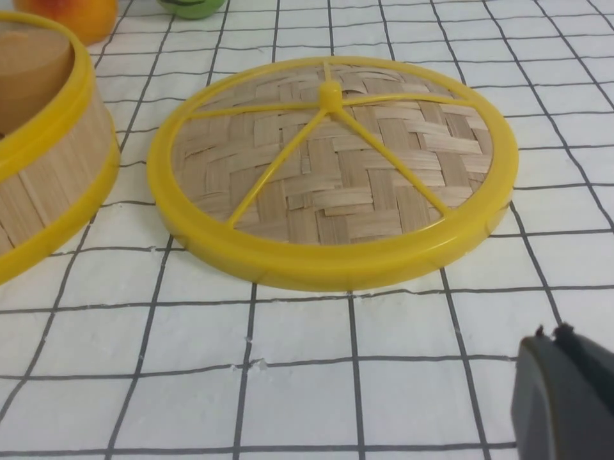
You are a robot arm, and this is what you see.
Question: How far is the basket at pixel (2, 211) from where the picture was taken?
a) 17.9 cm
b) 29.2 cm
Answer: b

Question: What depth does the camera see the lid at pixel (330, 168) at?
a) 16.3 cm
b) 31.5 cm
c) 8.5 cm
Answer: b

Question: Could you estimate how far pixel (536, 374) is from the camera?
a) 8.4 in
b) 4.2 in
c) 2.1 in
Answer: b

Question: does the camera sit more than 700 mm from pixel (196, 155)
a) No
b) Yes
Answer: a

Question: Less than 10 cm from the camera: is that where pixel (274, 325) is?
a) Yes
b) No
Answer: b

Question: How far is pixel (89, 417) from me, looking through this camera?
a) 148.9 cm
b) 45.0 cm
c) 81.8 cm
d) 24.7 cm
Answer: d

